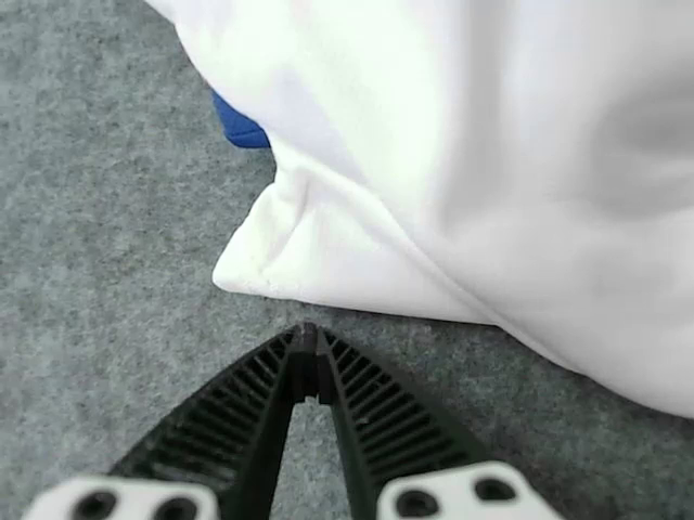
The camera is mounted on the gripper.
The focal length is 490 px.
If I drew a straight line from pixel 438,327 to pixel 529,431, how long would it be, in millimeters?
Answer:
34 millimeters
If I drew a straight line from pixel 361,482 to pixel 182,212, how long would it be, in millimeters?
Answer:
96 millimeters
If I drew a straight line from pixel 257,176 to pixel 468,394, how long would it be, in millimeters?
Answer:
84 millimeters
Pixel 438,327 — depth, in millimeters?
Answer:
131 millimeters
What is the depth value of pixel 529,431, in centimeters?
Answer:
12.7 centimeters
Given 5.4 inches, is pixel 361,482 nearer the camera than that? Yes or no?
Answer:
Yes
